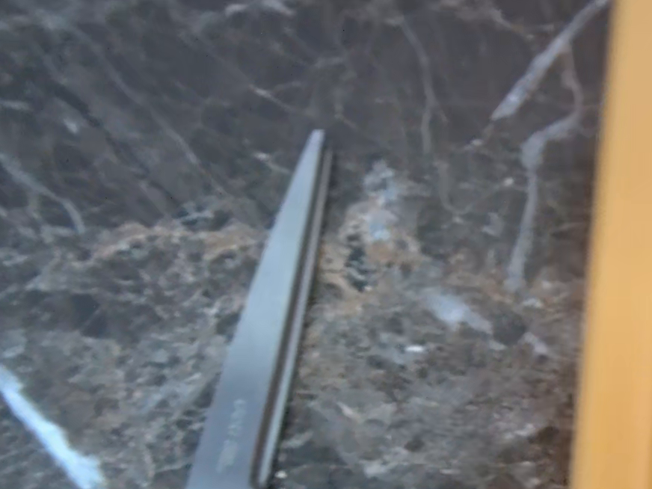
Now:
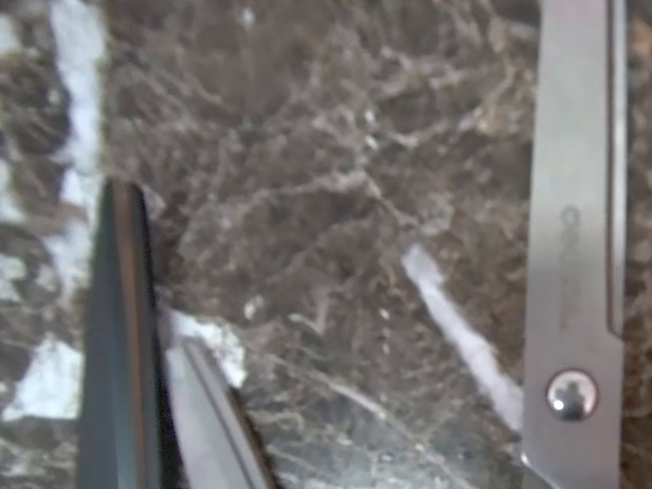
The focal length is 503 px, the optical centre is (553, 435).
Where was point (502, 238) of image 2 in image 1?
[62, 355]
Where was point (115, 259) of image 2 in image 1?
out of view
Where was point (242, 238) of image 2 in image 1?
out of view
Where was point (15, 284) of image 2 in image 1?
out of view
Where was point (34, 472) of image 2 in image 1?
out of view
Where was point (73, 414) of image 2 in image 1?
out of view
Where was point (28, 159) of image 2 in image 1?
out of view
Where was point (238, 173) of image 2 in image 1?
out of view
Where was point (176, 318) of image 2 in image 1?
out of view
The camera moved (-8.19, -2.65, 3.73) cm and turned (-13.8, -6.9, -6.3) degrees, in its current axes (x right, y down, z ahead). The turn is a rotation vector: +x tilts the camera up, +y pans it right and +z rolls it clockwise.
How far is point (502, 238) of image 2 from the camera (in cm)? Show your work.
Match in image 1: (62, 355)
Lens distortion: small, but non-square pixels can throw off triangulation
Depth by eye ≈ 7.5 cm
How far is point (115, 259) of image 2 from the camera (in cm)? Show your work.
Match in image 1: out of view, so can't triangulate
Depth by eye ≈ 7.7 cm
